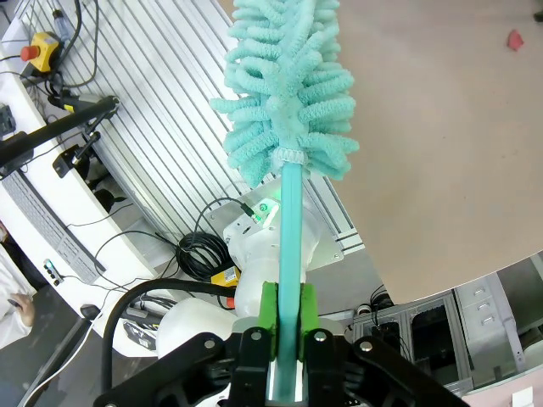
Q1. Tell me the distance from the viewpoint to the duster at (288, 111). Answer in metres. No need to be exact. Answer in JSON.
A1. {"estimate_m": 0.13}

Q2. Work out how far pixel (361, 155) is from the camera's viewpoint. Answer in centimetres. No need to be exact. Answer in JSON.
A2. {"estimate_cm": 41}

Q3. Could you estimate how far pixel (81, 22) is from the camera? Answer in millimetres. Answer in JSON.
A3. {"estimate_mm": 507}

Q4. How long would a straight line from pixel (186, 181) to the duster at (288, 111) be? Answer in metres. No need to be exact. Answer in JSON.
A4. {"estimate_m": 0.58}

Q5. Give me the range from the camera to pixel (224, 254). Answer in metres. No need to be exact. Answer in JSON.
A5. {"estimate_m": 0.74}

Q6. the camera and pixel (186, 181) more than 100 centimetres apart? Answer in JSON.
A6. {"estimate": false}

